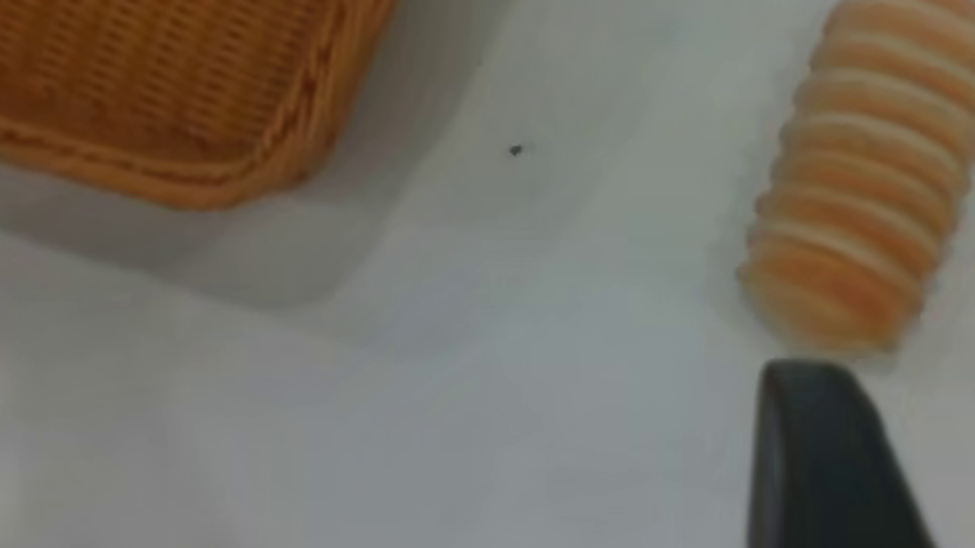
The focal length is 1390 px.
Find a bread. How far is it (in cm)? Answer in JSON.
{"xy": [896, 101], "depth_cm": 47.9}
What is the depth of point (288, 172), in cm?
47.7
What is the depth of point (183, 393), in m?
0.505
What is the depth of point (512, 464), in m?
0.470
